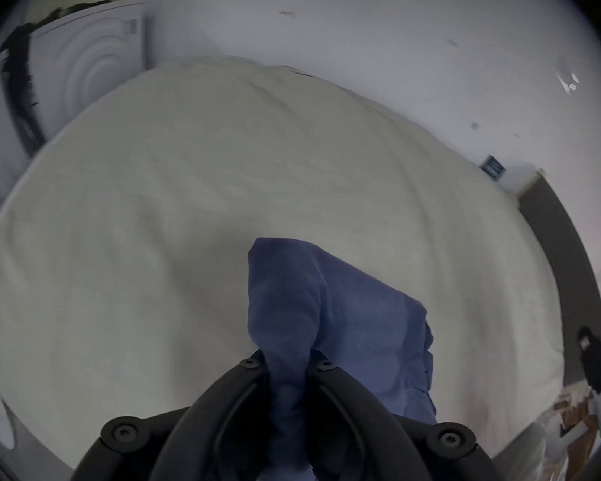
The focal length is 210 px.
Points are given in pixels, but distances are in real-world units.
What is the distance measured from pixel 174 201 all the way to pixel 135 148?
157mm

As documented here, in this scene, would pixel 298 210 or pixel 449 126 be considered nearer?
pixel 298 210

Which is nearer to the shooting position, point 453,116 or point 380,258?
point 380,258

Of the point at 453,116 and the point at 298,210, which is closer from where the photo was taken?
the point at 298,210

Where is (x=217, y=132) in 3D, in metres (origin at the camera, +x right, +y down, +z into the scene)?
(-0.139, -0.188, 0.316)

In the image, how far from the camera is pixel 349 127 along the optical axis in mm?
466

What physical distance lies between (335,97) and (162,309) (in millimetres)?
729

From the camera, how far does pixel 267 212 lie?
0.254 m

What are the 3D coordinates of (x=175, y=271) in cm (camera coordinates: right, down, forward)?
(-12.4, 2.9, 18.6)

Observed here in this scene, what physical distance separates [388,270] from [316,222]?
0.371 ft

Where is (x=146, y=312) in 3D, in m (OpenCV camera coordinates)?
(-0.145, 0.065, 0.156)

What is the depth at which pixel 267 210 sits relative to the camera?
25.5 cm

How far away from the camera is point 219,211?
236 millimetres

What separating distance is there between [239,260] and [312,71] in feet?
2.999

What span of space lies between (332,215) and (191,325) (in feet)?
0.704

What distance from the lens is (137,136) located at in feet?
0.883

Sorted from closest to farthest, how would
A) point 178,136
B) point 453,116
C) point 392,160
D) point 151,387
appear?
point 151,387, point 178,136, point 392,160, point 453,116

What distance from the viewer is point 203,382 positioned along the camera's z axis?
5.59 inches

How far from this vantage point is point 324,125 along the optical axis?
0.431m

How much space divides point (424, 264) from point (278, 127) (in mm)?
350

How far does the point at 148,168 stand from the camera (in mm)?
240

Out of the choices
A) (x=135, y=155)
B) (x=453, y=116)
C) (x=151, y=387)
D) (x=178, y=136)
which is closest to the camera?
(x=151, y=387)

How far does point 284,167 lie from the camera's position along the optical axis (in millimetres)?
307
